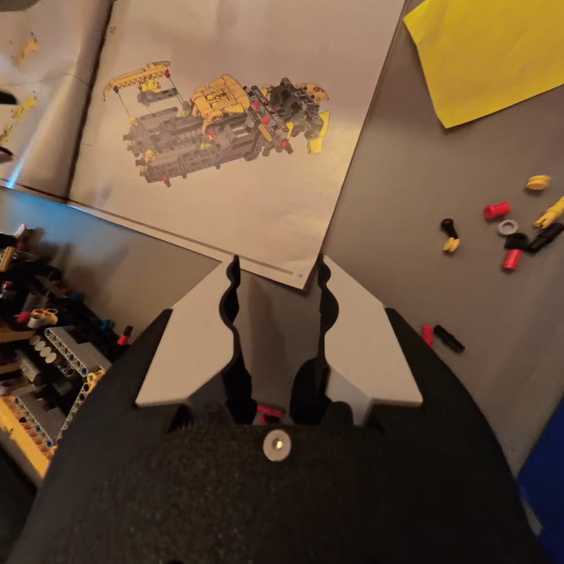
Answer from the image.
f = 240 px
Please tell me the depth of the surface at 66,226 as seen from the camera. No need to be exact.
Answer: approximately 24 cm
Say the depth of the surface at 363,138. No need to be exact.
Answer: approximately 15 cm
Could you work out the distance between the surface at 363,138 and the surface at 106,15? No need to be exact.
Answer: approximately 27 cm
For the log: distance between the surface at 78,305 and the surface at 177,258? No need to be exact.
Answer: approximately 12 cm
